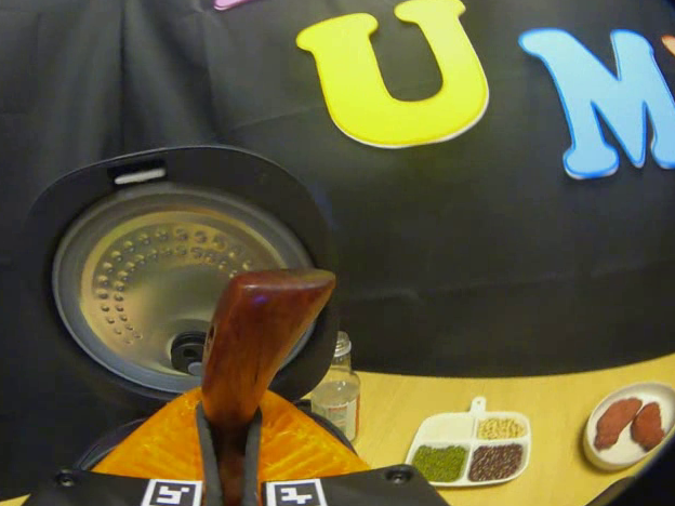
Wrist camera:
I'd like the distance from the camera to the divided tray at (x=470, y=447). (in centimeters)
Roughly 37.3 cm.
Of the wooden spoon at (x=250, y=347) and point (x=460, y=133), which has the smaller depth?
That's the wooden spoon at (x=250, y=347).
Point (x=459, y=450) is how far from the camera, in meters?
Looks like 0.371 m.
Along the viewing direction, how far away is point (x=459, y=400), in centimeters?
Estimated at 50.5 cm.
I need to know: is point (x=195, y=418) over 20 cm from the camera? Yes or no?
No.
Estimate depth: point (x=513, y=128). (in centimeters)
53.7 cm.
